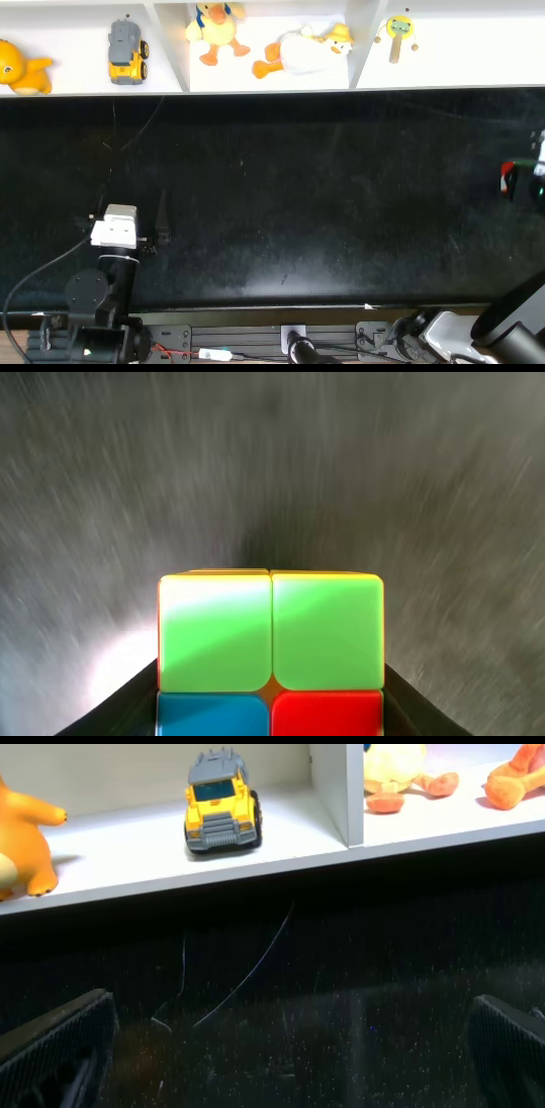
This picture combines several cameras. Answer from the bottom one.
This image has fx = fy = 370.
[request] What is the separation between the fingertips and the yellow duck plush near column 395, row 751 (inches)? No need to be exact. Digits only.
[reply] 13
